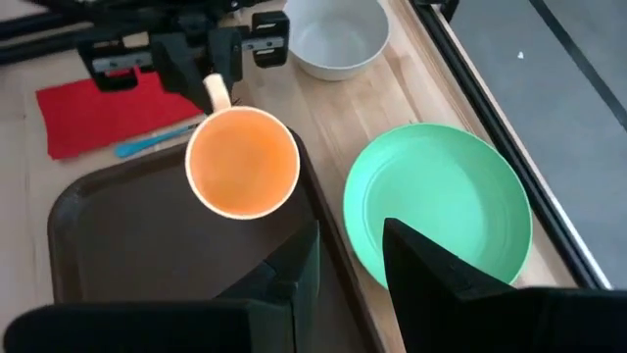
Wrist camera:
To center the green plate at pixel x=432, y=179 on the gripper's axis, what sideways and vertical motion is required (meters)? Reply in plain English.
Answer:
In the gripper's own frame, pointing the fingers straight at the green plate at pixel x=432, y=179 calls for a shift of 0.156 meters to the right and 0.112 meters down.
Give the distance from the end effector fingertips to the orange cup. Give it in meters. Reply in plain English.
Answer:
roughly 0.166 meters
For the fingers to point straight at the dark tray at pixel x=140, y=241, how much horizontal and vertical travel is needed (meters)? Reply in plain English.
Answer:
About 0.253 meters to the left and 0.176 meters down.
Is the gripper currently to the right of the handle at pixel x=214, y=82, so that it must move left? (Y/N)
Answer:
Y
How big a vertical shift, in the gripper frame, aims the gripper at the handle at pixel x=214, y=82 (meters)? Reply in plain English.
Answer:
Offset is 0.038 meters up.
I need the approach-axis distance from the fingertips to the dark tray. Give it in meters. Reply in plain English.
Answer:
0.271 meters or so.
